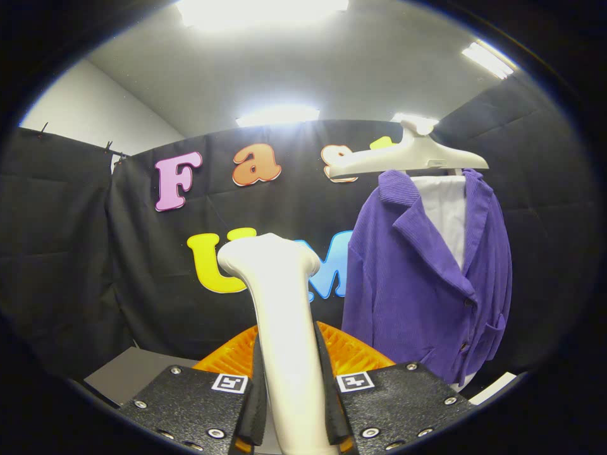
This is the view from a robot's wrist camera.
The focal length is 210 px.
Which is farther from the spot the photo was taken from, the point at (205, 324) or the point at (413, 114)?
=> The point at (413, 114).
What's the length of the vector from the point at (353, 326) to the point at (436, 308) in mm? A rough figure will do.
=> 145 millimeters.
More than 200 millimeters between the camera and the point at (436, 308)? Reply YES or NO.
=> YES.
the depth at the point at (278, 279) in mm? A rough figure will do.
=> 138 millimeters.
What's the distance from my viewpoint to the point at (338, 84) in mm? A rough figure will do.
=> 1902 millimeters.
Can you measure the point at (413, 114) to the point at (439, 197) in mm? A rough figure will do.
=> 3379 millimeters.
